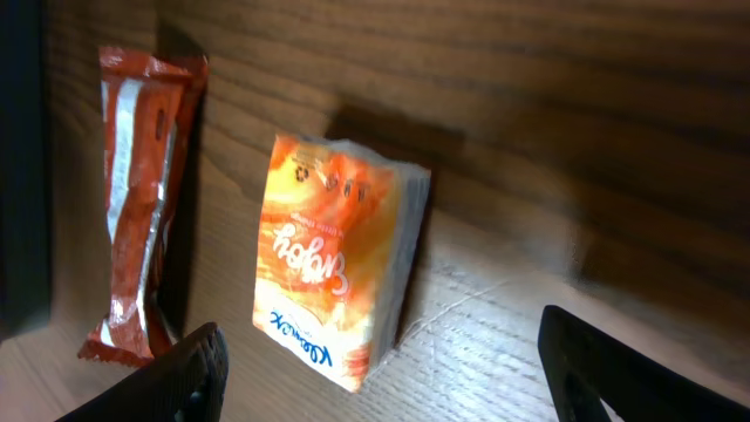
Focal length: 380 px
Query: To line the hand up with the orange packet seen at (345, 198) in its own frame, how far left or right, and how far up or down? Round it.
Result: Left: 1cm, up: 3cm.
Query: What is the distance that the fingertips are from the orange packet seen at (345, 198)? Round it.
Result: 4cm.
